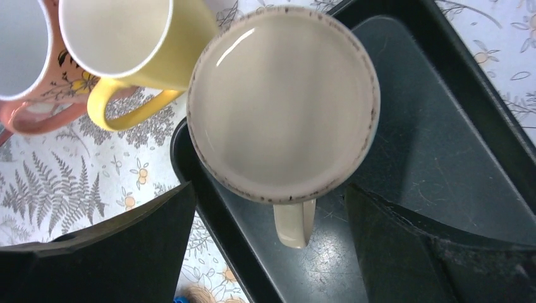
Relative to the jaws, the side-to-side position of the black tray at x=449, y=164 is 140 millimetres right.
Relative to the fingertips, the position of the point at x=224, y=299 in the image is lower.
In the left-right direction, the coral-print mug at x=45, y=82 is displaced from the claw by 147 millimetres left.
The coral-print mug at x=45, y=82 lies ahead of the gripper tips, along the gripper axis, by 69 millimetres.
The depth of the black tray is 211 millimetres.
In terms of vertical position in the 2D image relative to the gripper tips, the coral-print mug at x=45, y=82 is further up.
